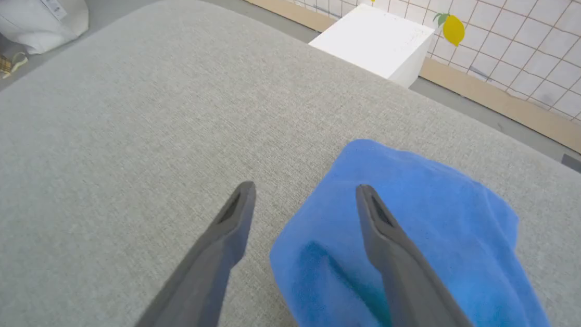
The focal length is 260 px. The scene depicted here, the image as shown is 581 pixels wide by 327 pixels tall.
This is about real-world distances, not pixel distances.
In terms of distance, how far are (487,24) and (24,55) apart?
1638 mm

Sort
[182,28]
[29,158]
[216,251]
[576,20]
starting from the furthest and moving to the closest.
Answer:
[576,20], [182,28], [29,158], [216,251]

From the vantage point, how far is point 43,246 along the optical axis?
177mm

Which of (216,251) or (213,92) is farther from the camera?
(213,92)

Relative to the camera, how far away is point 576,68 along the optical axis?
0.454 m

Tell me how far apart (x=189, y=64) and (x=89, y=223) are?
0.575 ft

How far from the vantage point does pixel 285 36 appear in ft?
0.959

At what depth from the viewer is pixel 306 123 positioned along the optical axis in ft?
0.693

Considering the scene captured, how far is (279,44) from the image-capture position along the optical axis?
28.3 cm

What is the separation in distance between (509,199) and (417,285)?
0.505 ft

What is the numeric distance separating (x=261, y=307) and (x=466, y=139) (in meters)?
0.192

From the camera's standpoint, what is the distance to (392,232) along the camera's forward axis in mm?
78

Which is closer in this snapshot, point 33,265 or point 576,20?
point 33,265

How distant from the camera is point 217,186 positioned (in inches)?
7.26

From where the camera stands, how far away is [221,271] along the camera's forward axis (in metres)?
0.074

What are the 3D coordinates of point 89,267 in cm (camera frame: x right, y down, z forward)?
(-12.9, 6.7, 16.4)

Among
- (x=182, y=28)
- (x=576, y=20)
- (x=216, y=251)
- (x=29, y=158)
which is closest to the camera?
(x=216, y=251)

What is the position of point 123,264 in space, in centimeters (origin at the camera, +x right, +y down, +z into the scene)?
(-10.5, 6.4, 16.2)

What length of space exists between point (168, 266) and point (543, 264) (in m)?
0.222

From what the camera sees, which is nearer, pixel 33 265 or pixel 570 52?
pixel 33 265

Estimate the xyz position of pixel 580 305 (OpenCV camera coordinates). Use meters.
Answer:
(0.158, 0.078, 0.127)

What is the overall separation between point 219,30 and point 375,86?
0.651ft

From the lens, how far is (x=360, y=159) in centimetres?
16.4
